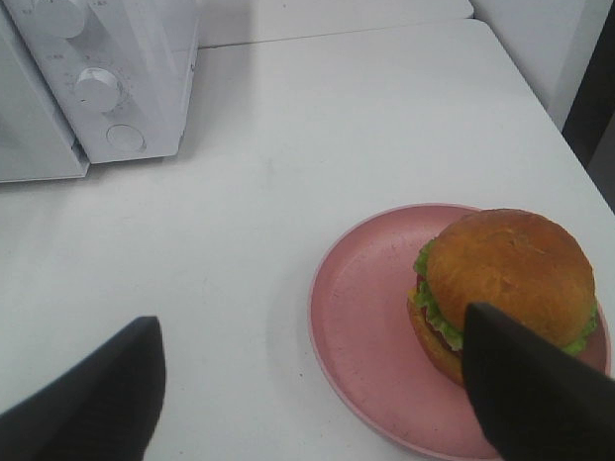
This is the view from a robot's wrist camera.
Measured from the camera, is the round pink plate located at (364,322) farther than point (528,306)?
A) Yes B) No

A

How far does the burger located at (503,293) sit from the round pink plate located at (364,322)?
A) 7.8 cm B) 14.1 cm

B

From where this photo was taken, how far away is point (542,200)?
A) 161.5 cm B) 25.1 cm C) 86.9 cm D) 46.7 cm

D

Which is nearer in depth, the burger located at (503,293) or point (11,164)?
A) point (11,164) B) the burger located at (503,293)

B

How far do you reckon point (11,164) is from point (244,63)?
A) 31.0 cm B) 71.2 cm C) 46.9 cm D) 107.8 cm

A

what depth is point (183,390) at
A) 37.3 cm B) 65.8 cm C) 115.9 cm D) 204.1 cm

A

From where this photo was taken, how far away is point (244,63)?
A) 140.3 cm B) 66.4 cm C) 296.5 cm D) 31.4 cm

B

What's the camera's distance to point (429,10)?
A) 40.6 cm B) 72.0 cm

B

